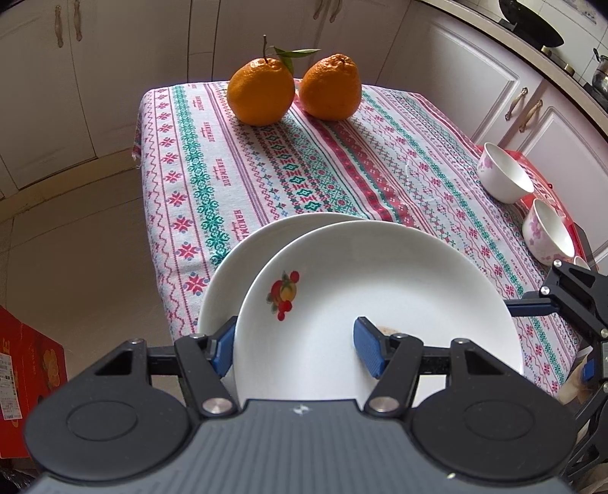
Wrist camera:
Question: Could you work out the distance between the point at x=329, y=217 and the white plate at pixel x=379, y=295?
Answer: 6.6 cm

Question: Depth to the point at x=317, y=54, please.
Answer: 88.5 cm

Question: Point to the patterned tablecloth.
Answer: x=304, y=171

Question: In this image, which is closer: the point at x=379, y=442 or the point at x=255, y=165?
Answer: The point at x=379, y=442

